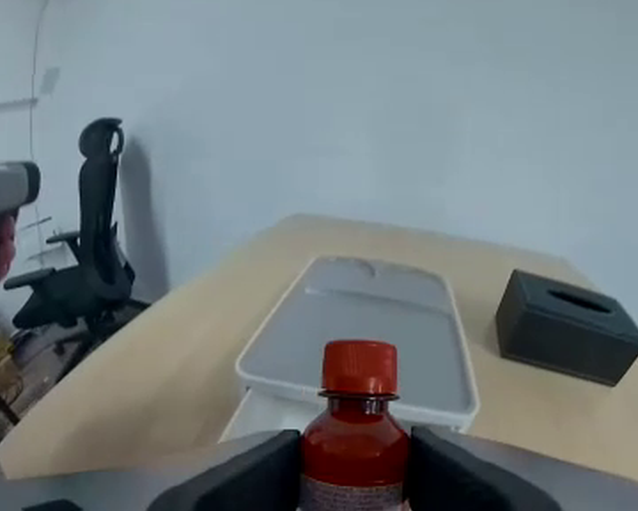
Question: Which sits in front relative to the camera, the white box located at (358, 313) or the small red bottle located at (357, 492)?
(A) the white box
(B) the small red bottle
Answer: (B)

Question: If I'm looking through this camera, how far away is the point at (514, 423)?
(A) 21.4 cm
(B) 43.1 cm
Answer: (A)

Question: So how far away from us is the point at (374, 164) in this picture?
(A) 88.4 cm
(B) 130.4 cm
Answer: (A)

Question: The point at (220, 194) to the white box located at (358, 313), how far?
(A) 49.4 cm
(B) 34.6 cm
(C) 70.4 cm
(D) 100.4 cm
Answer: (D)

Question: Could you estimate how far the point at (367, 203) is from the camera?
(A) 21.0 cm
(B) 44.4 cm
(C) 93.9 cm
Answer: (C)

